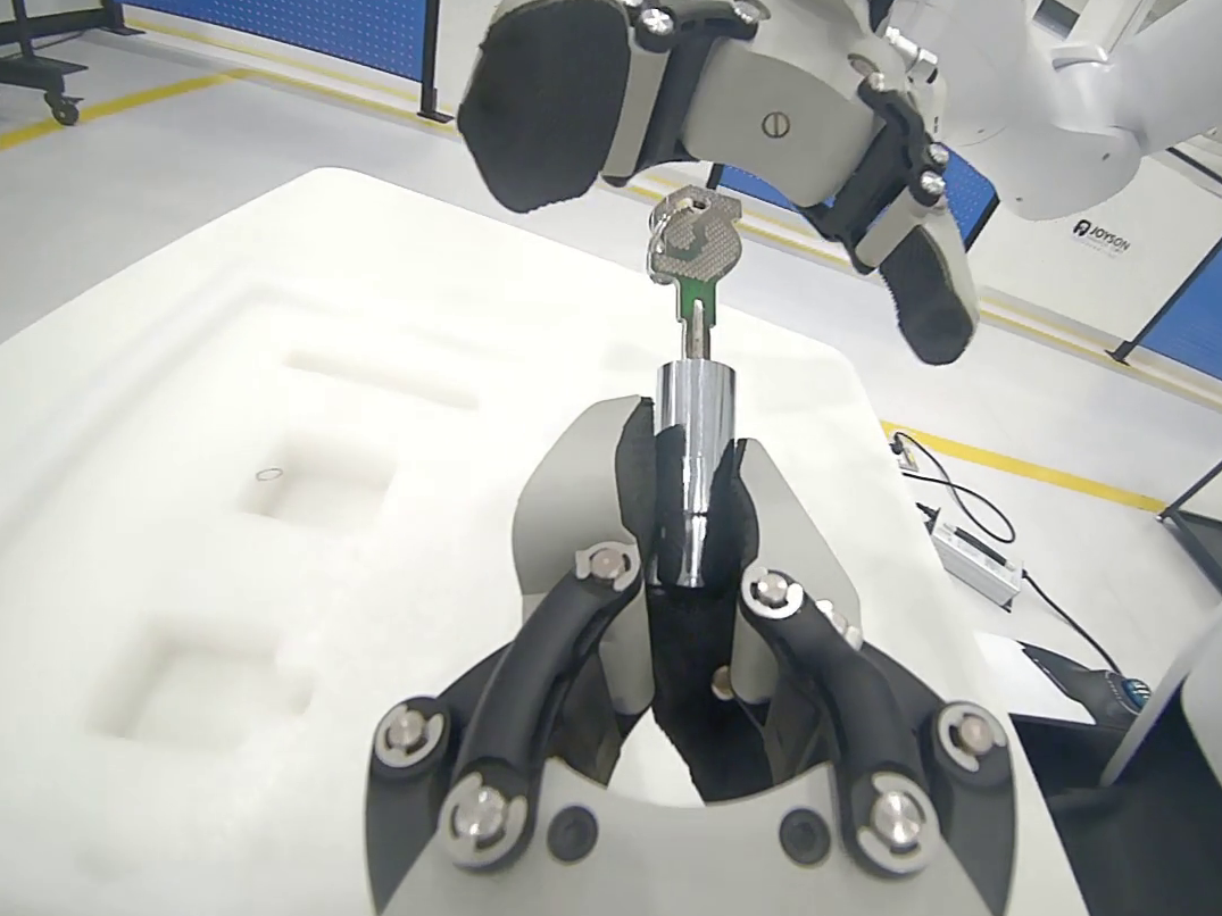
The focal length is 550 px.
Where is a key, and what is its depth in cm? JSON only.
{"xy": [693, 242], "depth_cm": 13.3}
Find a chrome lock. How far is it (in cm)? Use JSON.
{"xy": [693, 513], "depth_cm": 11.4}
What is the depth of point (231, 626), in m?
0.179
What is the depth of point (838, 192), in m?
0.171
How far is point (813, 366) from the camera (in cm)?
59.6
